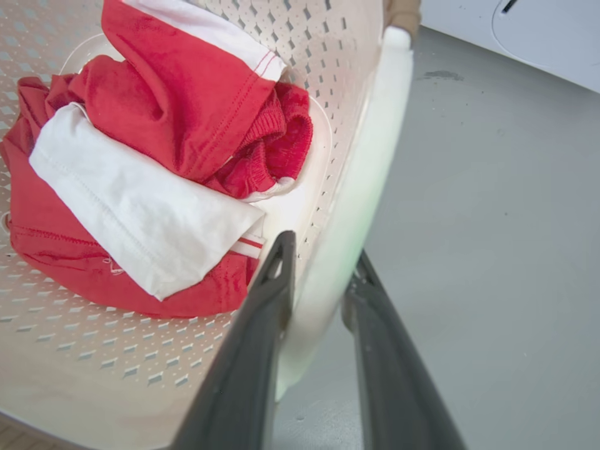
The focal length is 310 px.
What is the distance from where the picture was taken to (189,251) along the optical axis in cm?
22.0

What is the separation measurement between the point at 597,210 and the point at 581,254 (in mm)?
47

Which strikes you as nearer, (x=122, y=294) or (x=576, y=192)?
(x=122, y=294)

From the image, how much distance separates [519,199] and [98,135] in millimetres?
377

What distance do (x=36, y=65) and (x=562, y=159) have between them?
50.8cm

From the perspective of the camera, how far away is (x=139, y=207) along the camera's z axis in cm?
22.1

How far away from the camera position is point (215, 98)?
0.735 feet

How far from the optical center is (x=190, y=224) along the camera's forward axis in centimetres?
22.0

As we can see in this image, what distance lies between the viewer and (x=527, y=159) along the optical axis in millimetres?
298

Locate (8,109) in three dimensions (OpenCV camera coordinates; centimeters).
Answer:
(-26.5, -10.6, 27.8)

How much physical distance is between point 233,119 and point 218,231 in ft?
0.27

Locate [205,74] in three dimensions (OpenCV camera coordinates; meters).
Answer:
(-0.069, -0.110, 0.226)

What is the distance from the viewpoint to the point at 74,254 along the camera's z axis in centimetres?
22.2

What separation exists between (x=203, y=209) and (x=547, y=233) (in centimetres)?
32.5

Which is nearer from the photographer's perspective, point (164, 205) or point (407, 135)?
point (164, 205)

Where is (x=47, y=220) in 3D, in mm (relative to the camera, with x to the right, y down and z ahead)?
(-183, -3, 226)

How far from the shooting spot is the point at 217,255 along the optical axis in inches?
8.85

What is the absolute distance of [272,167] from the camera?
245mm

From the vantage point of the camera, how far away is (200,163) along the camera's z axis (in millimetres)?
232

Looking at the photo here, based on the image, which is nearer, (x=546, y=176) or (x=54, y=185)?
(x=54, y=185)

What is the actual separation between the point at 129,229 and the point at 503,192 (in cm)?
33.6
